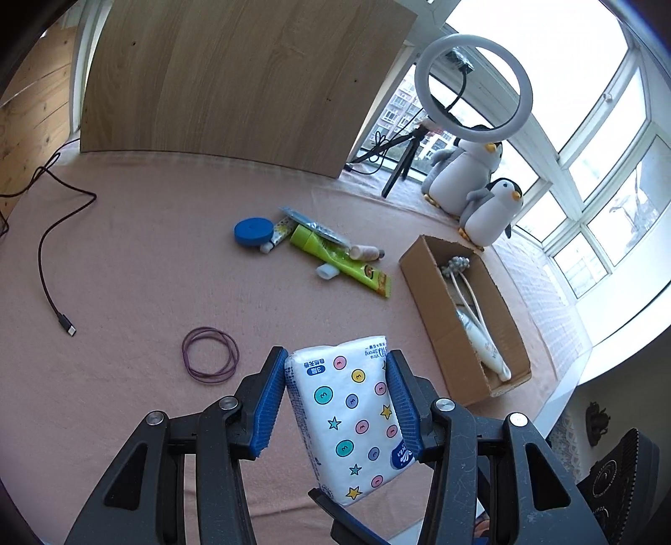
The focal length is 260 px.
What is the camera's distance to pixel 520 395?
0.37 m

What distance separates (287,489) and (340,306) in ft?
0.70

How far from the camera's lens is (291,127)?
1.305 ft

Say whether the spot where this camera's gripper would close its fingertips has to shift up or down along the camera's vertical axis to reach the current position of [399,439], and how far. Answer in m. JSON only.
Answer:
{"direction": "down", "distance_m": 0.037}

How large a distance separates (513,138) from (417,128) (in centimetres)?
44.0

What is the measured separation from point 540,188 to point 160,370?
1.35 metres

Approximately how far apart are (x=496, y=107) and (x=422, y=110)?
0.900ft

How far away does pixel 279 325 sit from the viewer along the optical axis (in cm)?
26.1

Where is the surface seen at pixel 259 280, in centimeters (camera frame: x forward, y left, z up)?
(28.3, 8.7, 0.6)

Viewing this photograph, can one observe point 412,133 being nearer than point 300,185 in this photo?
No

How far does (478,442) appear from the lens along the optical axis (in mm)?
62

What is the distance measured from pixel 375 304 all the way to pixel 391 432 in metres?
0.24

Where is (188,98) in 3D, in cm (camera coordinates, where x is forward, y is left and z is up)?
(29.0, 24.7, 31.2)

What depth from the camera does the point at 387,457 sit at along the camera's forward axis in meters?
0.10

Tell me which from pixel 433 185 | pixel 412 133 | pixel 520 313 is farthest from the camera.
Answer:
pixel 433 185

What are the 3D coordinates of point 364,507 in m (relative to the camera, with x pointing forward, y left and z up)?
(0.179, -0.027, -0.212)

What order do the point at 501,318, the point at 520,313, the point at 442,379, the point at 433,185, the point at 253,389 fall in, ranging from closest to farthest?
the point at 253,389 < the point at 442,379 < the point at 501,318 < the point at 520,313 < the point at 433,185

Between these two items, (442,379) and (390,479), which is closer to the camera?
(390,479)

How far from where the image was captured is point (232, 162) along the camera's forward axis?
39.5 centimetres

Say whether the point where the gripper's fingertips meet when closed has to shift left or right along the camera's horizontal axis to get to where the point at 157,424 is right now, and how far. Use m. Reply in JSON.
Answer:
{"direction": "left", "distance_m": 0.056}

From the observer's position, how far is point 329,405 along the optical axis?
0.10 m

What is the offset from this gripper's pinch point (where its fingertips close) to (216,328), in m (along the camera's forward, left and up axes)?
(0.098, 0.116, -0.007)

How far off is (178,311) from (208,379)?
7.4 cm

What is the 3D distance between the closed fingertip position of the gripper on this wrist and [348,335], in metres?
0.16

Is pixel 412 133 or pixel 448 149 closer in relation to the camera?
pixel 412 133

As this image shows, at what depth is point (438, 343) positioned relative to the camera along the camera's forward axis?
328 mm

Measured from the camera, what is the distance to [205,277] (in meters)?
0.25
